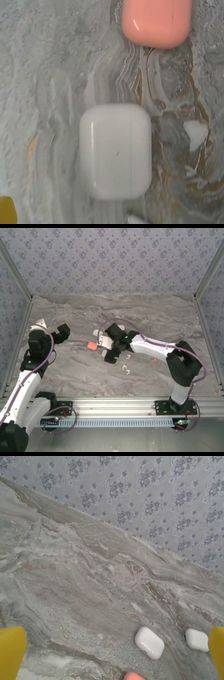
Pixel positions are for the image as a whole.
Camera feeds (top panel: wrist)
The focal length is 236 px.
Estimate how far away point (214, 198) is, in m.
0.171
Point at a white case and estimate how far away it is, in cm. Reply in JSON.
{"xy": [115, 150], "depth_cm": 13.8}
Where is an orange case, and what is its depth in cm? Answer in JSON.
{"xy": [157, 8], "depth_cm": 14.3}
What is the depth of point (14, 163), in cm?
14.8
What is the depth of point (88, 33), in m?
0.156
